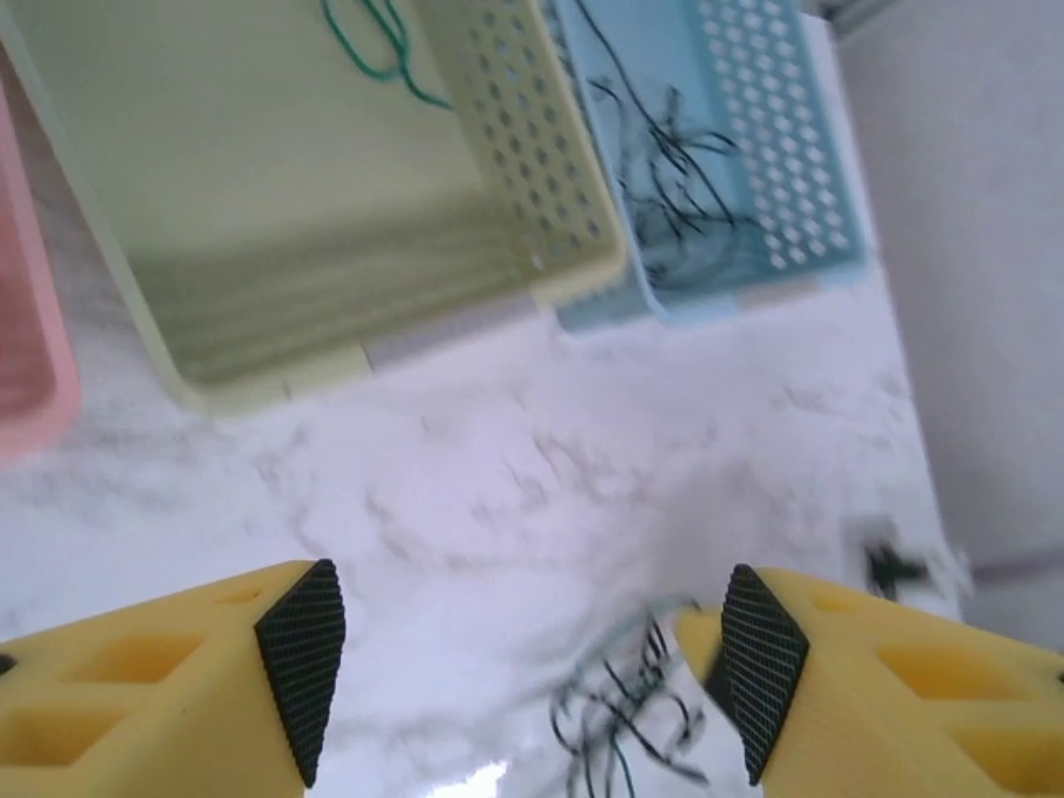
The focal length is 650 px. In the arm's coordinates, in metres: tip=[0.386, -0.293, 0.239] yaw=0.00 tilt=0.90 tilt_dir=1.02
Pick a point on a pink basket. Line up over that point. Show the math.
Pink basket: pixel (39, 373)
Spot straight below the gripper: (255, 556)
Offset right in the picture ≈ -0.079 m
Offset up in the picture ≈ 0.055 m
Picture right, in the arm's axes = (cos(yaw), sin(yaw)) = (cos(0.00), sin(0.00)) = (1.000, 0.000)
Picture up, in the arm's axes = (-sin(yaw), cos(yaw)) = (0.000, 1.000)
Move = offset right × picture right + offset up × picture up = -0.079 × (1.000, 0.000) + 0.055 × (0.000, 1.000) = (-0.079, 0.055) m
Target = tip + move = (0.386, -0.293) + (-0.079, 0.055) = (0.307, -0.238) m
Length of the move = √((-0.079)² + 0.055²) = 0.096 m
Lined up before the move (within 0.02 m)? 0.096 ≥ 0.02, so no
